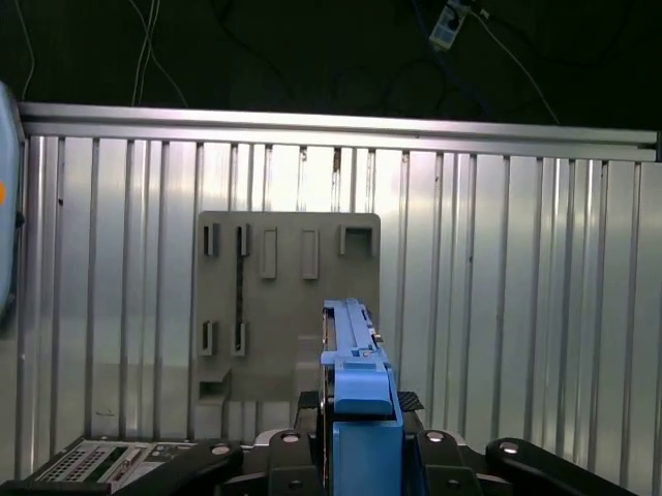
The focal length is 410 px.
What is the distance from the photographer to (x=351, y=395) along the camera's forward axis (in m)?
0.125

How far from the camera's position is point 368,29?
1.306m

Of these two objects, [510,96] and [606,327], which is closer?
[606,327]

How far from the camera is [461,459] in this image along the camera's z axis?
0.330ft

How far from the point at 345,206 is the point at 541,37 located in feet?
4.095

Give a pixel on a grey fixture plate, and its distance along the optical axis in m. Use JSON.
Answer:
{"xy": [291, 259], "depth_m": 0.467}

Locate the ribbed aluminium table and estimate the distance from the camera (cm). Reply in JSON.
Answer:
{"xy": [517, 311], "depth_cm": 48.4}

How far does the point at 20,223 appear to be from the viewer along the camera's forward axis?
45.2 centimetres

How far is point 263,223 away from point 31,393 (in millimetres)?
336

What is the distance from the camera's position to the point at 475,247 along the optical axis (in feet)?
1.582

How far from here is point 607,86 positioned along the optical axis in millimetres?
1327

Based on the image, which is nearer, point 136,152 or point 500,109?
point 136,152

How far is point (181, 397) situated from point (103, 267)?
176 mm

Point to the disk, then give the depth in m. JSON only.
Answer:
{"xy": [357, 362], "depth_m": 0.137}

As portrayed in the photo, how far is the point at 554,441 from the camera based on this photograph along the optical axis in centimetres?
48.5

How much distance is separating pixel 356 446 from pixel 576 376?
473mm

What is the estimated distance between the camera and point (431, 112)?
1.313 metres

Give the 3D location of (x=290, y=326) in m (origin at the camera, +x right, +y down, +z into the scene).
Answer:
(-0.044, 0.084, 0.469)

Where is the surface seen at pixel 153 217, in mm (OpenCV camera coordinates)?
(-202, -41, 473)
